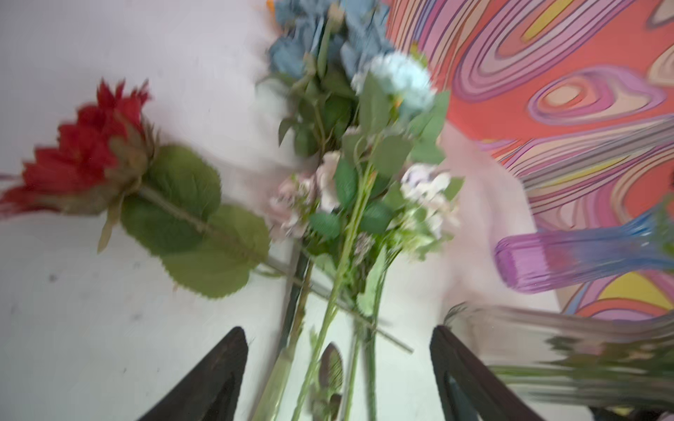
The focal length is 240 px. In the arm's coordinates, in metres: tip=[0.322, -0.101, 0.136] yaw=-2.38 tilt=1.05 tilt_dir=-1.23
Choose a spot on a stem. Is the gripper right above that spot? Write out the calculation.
Stem: at (368, 181)
Where the gripper would land: (244, 337)
Offset right in the picture ~ 0.064 m
Offset up in the picture ~ 0.115 m
Picture right, in the arm's axes = (cos(yaw), sin(yaw)) = (cos(-2.38), sin(-2.38)) = (-0.724, -0.690)
Picture up, in the arm's axes = (-sin(yaw), cos(yaw)) = (0.690, -0.724)
Move = offset right * picture right + offset up * picture up = 0.064 * (-0.724, -0.690) + 0.115 * (0.690, -0.724) = (0.033, -0.127) m
Target = tip + move = (0.322, -0.101) + (0.033, -0.127) = (0.355, -0.228) m
Distance to move = sqrt(0.033**2 + (-0.127)**2) = 0.131 m
Lined up (within 0.02 m)? 0.131 >= 0.02, so no
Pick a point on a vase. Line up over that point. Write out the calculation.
Vase: at (572, 360)
Where the gripper would land: (244, 337)
Offset right in the picture ~ 0.308 m
Offset up in the picture ~ -0.025 m
Picture right, in the arm's axes = (cos(yaw), sin(yaw)) = (cos(-2.38), sin(-2.38)) = (-0.724, -0.690)
Picture up, in the arm's axes = (-sin(yaw), cos(yaw)) = (0.690, -0.724)
Move = offset right * picture right + offset up * picture up = 0.308 * (-0.724, -0.690) + (-0.025) * (0.690, -0.724) = (-0.240, -0.194) m
Target = tip + move = (0.322, -0.101) + (-0.240, -0.194) = (0.082, -0.295) m
Distance to move = sqrt((-0.240)**2 + (-0.194)**2) = 0.309 m
Lined up to begin with (within 0.02 m)? 0.309 >= 0.02, so no
